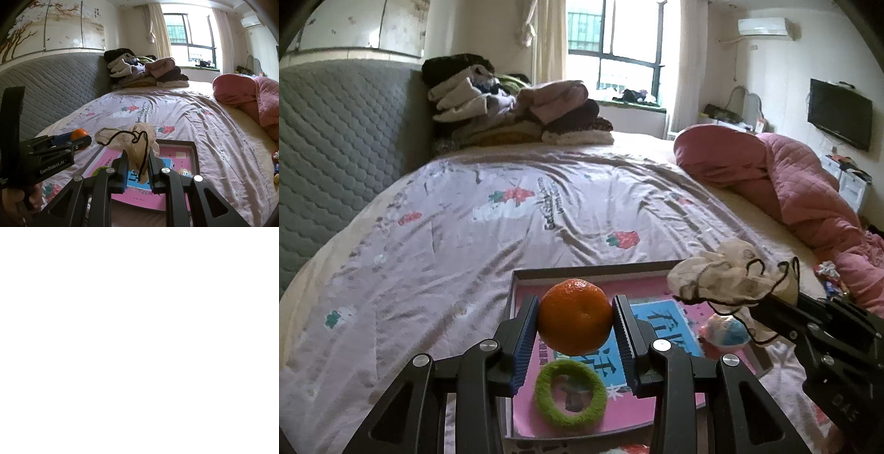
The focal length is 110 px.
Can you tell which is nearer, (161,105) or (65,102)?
(161,105)

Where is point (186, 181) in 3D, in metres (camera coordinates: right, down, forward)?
(0.036, 0.044, 0.065)

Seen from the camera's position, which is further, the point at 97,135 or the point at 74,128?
the point at 74,128

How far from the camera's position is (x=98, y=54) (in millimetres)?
1196

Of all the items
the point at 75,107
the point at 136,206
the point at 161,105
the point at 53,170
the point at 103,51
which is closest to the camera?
the point at 53,170

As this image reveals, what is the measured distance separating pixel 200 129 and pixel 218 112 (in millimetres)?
206

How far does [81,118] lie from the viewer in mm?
620

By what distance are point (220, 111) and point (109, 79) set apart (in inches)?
51.56

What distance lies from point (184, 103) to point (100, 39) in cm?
174.8

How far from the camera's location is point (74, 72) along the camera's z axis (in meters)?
0.810

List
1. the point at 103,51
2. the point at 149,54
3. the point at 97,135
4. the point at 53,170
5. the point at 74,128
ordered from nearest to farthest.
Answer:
the point at 53,170
the point at 97,135
the point at 74,128
the point at 103,51
the point at 149,54

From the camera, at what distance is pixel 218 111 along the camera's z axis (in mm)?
470

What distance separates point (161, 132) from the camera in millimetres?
431

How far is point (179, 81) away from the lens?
109.2 centimetres

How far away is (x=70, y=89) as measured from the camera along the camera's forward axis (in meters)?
0.788

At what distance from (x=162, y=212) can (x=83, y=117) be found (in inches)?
25.96

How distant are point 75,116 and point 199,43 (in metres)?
3.717

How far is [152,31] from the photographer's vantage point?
1.929m

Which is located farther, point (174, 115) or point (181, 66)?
point (181, 66)

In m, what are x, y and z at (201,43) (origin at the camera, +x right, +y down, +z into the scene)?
(1.980, -2.461, 2.208)

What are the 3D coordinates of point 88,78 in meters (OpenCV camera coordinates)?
(-0.541, -0.477, 0.997)

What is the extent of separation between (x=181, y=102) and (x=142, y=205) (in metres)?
0.614

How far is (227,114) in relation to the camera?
0.428 m
